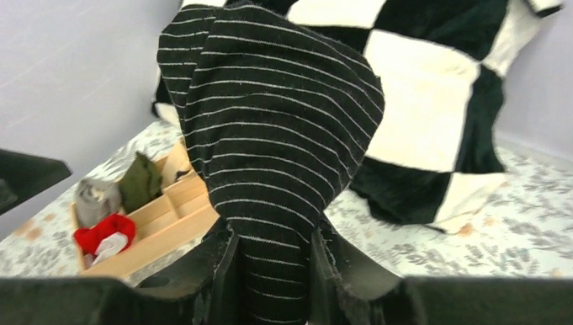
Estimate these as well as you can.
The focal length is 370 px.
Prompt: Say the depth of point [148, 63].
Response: roughly 79.9 centimeters

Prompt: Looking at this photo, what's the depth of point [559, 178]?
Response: roughly 55.5 centimeters

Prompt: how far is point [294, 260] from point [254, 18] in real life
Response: roughly 7.5 centimeters

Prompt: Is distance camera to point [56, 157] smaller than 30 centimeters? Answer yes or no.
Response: no

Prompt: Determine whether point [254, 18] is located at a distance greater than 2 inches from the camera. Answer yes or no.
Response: yes

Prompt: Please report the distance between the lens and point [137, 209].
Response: roughly 60.0 centimeters

